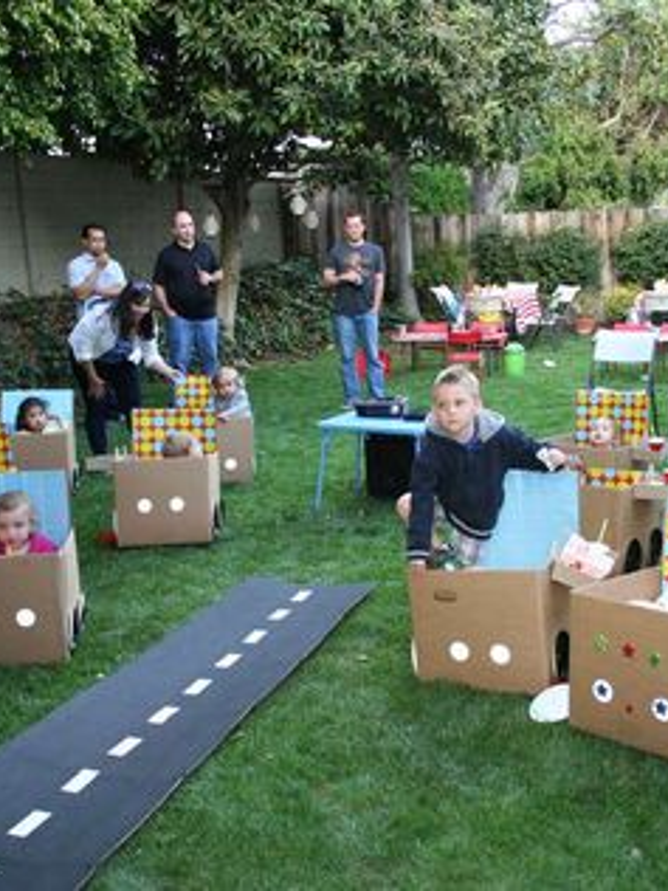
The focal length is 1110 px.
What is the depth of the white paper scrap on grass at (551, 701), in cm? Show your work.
Edges: (528, 708), (569, 708)
True size ≈ 15.3 cm
Size in pixels = 569 − 528 = 41 px
Depth = focal length × true size ÷ size in pixels = 1110 × 15.3 ÷ 41 = 414.2 cm
